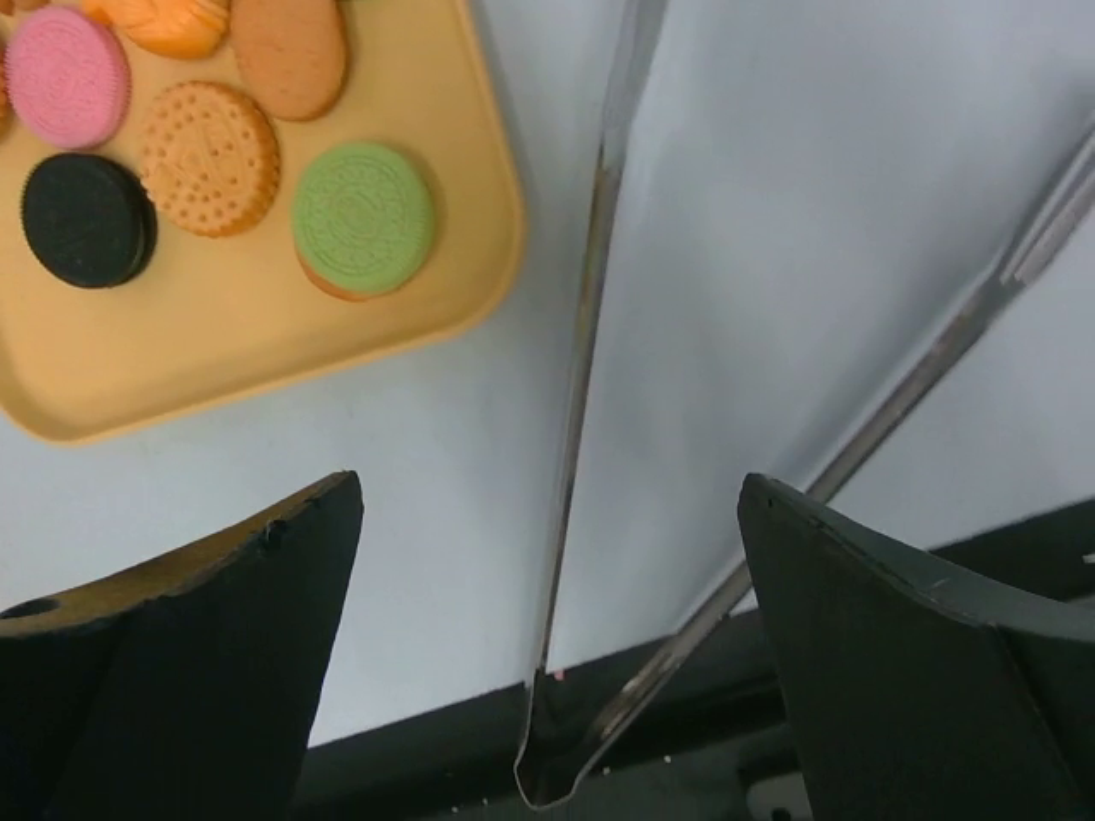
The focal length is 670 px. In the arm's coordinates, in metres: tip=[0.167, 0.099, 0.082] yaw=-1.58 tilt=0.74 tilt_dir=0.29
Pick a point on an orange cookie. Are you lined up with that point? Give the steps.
Orange cookie: pixel (211, 163)
Going straight down, the gripper lands at: (606, 429)
Offset right in the image ≈ -0.124 m
Offset up in the image ≈ 0.085 m
Image right, in the arm's axes = (cos(yaw), sin(yaw)) = (cos(-1.58), sin(-1.58)) = (-0.009, -1.000)
Image up, in the arm's axes = (-sin(yaw), cos(yaw)) = (1.000, -0.009)
Move = offset right × image right + offset up × image up = -0.124 × (-0.009, -1.000) + 0.085 × (1.000, -0.009) = (0.086, 0.123) m
Target = tip + move = (0.167, 0.099) + (0.086, 0.123) = (0.253, 0.222) m
Length of the move = √(0.086² + 0.123²) = 0.150 m
Lined up (within 0.02 m)? 0.150 ≥ 0.02, so no
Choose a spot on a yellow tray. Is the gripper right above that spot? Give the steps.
Yellow tray: pixel (223, 324)
Going straight down, the gripper lands at: (606, 429)
Offset right in the image ≈ -0.134 m
Offset up in the image ≈ 0.033 m
Image right, in the arm's axes = (cos(yaw), sin(yaw)) = (cos(-1.58), sin(-1.58)) = (-0.009, -1.000)
Image up, in the arm's axes = (-sin(yaw), cos(yaw)) = (1.000, -0.009)
Move = offset right × image right + offset up × image up = -0.134 × (-0.009, -1.000) + 0.033 × (1.000, -0.009) = (0.034, 0.134) m
Target = tip + move = (0.167, 0.099) + (0.034, 0.134) = (0.201, 0.233) m
Length of the move = √(0.034² + 0.134²) = 0.138 m
Lined up (within 0.02 m)? 0.138 ≥ 0.02, so no
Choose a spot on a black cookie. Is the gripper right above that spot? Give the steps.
Black cookie: pixel (89, 214)
Going straight down, the gripper lands at: (606, 429)
Offset right in the image ≈ -0.174 m
Offset up in the image ≈ 0.070 m
Image right, in the arm's axes = (cos(yaw), sin(yaw)) = (cos(-1.58), sin(-1.58)) = (-0.009, -1.000)
Image up, in the arm's axes = (-sin(yaw), cos(yaw)) = (1.000, -0.009)
Move = offset right × image right + offset up × image up = -0.174 × (-0.009, -1.000) + 0.070 × (1.000, -0.009) = (0.072, 0.173) m
Target = tip + move = (0.167, 0.099) + (0.072, 0.173) = (0.239, 0.272) m
Length of the move = √(0.072² + 0.173²) = 0.187 m
Lined up (within 0.02 m)? 0.187 ≥ 0.02, so no
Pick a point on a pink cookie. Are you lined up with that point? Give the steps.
Pink cookie: pixel (65, 67)
Going straight down, the gripper lands at: (606, 429)
Offset right in the image ≈ -0.178 m
Offset up in the image ≈ 0.117 m
Image right, in the arm's axes = (cos(yaw), sin(yaw)) = (cos(-1.58), sin(-1.58)) = (-0.009, -1.000)
Image up, in the arm's axes = (-sin(yaw), cos(yaw)) = (1.000, -0.009)
Move = offset right × image right + offset up × image up = -0.178 × (-0.009, -1.000) + 0.117 × (1.000, -0.009) = (0.119, 0.177) m
Target = tip + move = (0.167, 0.099) + (0.119, 0.177) = (0.286, 0.276) m
Length of the move = √(0.119² + 0.177²) = 0.213 m
Lined up (within 0.02 m)? 0.213 ≥ 0.02, so no
